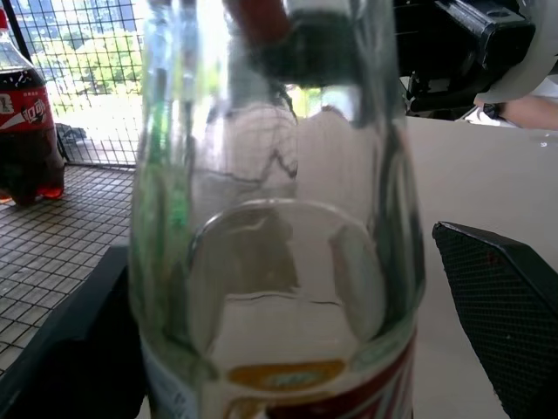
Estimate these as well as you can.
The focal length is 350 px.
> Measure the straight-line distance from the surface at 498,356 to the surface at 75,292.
8.8 centimeters
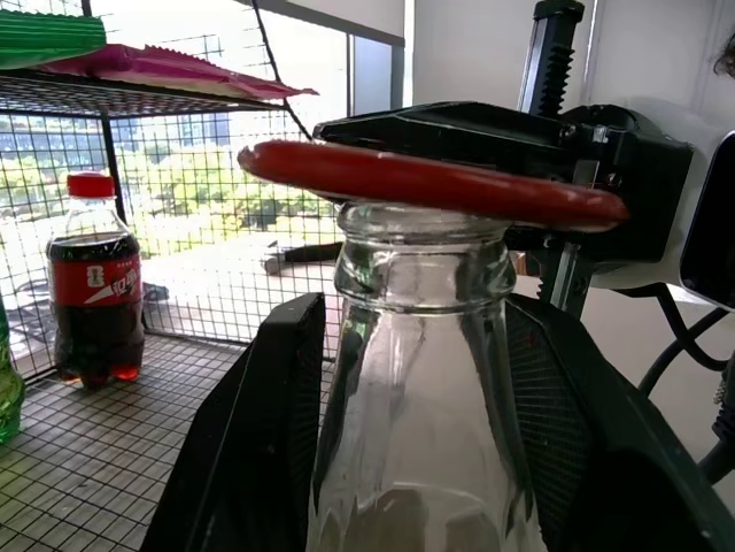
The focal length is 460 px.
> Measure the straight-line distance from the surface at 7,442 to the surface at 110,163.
23.5 centimeters
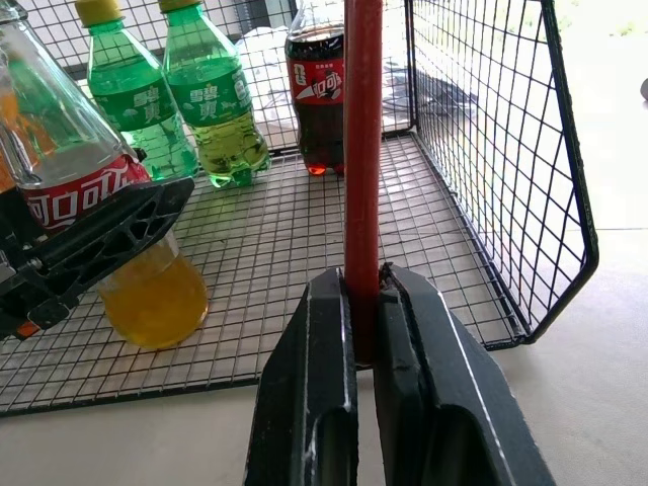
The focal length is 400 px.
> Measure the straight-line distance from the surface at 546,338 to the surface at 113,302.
22.7 centimeters
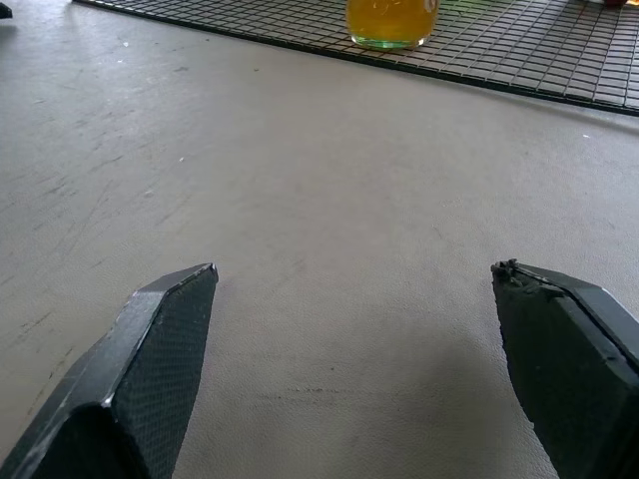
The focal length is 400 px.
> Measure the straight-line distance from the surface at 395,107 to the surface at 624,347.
16.7 centimeters
